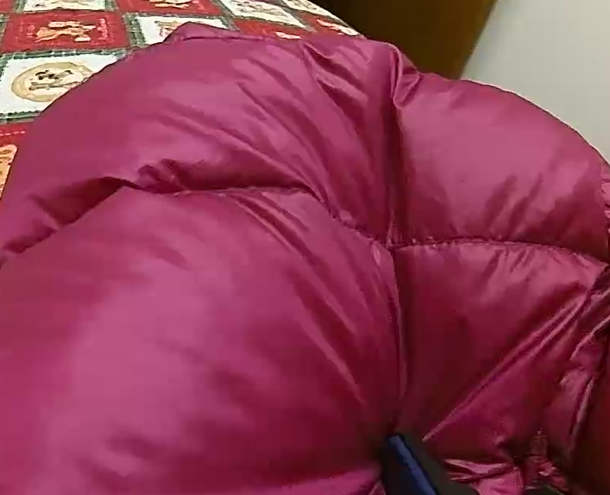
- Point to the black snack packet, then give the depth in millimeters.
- I can't find the black snack packet in this picture.
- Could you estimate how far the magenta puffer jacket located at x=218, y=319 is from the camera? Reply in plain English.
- The camera is 77 mm from the magenta puffer jacket located at x=218, y=319.
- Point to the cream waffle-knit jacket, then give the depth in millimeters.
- I don't see any cream waffle-knit jacket in this image.
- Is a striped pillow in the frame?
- no
